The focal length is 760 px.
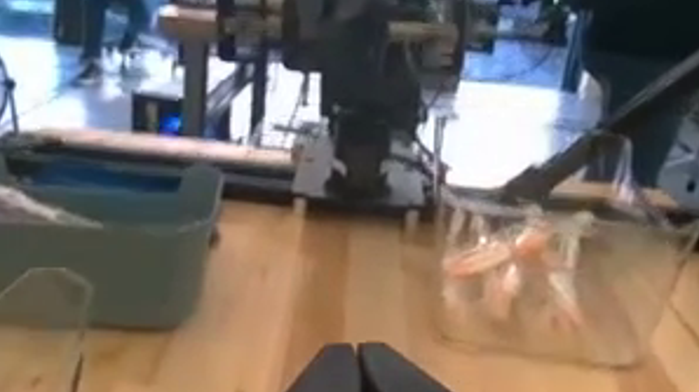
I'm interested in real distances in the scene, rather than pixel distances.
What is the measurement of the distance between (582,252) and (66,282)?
331 mm

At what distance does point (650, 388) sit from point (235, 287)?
0.974ft

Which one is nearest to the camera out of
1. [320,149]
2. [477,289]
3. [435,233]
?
[477,289]

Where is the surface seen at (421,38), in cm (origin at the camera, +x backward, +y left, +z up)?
(-56.0, -5.0, 11.2)

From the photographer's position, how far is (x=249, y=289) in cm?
57.3

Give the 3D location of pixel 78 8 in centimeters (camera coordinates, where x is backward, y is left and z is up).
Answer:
(-428.8, 154.5, 106.4)

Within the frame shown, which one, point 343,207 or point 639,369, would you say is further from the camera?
point 343,207

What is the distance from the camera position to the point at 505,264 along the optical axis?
50.8cm

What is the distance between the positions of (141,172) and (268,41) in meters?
0.245

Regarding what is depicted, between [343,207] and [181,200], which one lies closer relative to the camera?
[181,200]

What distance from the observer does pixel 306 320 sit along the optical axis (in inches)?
21.07

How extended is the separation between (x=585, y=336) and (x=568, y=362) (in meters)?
0.023

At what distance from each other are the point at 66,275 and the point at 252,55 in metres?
0.220

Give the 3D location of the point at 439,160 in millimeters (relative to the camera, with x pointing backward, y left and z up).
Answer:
(-687, -79, 30)

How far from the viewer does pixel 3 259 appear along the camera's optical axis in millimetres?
461

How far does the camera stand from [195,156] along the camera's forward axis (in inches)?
31.99

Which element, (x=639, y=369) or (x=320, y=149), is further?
(x=320, y=149)

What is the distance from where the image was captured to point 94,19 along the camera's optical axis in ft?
14.087

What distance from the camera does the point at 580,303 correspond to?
507 mm

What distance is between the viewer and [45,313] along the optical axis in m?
0.482

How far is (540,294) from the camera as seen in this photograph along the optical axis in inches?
20.01

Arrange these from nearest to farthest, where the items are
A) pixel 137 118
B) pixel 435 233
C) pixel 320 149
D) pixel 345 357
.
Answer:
pixel 345 357 → pixel 435 233 → pixel 320 149 → pixel 137 118

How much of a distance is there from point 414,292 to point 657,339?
0.596 ft
